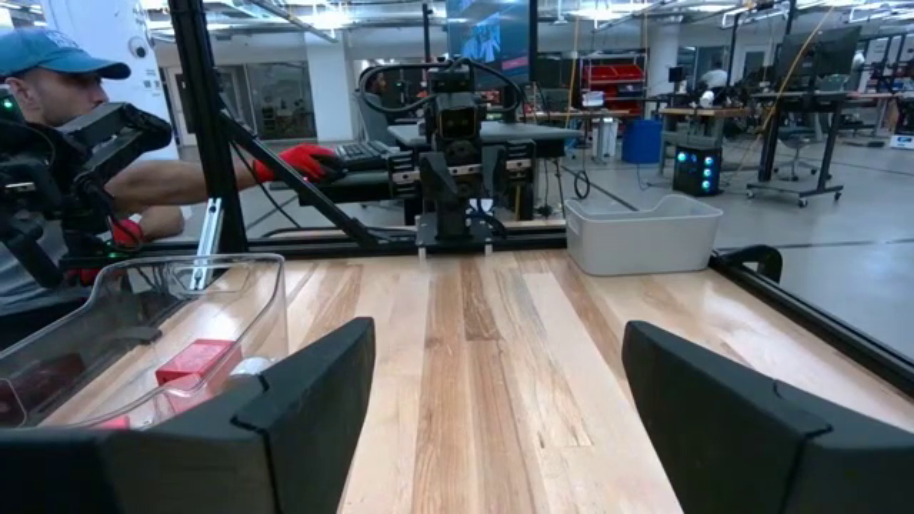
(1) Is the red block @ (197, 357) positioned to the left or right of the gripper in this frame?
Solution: left
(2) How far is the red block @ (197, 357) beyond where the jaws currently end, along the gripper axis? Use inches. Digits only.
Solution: 10.1
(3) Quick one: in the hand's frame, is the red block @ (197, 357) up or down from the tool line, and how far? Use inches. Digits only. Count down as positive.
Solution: 6.6
